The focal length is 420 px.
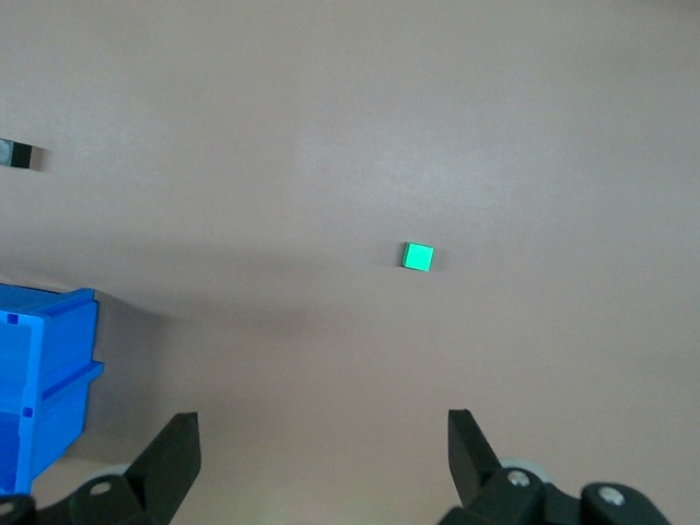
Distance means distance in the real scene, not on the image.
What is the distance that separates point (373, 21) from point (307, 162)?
22.0 cm

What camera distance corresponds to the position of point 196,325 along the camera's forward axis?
2.175 ft

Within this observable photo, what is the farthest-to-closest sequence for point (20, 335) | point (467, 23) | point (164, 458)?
point (20, 335) > point (467, 23) > point (164, 458)

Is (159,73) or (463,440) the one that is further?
(159,73)

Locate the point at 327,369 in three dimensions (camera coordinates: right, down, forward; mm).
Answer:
(-40, 166, 671)

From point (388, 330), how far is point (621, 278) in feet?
1.211

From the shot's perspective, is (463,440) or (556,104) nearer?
(463,440)

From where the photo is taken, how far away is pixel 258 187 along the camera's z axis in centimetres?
63.4

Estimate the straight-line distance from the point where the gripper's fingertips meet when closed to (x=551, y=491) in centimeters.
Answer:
8.5

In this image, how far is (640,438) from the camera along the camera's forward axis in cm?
68.4

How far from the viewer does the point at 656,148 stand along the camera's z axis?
622 millimetres

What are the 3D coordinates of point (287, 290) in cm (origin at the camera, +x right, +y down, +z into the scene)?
(-10.1, 4.0, 65.5)

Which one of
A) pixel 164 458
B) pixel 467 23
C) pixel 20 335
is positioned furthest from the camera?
pixel 20 335

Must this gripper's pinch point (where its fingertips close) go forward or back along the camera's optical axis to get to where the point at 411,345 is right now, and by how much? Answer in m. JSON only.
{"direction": "forward", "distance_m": 0.501}

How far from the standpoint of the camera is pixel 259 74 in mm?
612

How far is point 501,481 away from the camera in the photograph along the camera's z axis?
0.105m

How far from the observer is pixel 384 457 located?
69.1cm

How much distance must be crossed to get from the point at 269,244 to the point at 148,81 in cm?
29.5

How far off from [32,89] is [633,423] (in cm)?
106.4

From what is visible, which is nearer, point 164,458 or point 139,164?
point 164,458

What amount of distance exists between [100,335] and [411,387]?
1.648 ft

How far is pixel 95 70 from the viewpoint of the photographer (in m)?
0.612

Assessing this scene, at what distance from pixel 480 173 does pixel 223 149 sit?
1.258 ft

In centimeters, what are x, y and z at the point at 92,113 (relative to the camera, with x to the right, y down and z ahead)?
(-38.5, -22.3, 62.0)

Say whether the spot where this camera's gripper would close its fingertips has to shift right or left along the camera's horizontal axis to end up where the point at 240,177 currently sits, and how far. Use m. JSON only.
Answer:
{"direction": "left", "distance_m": 0.158}

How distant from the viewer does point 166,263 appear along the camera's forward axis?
0.650m

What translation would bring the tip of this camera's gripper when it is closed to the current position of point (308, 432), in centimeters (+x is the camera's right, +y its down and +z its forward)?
(-6.0, 21.4, 52.2)
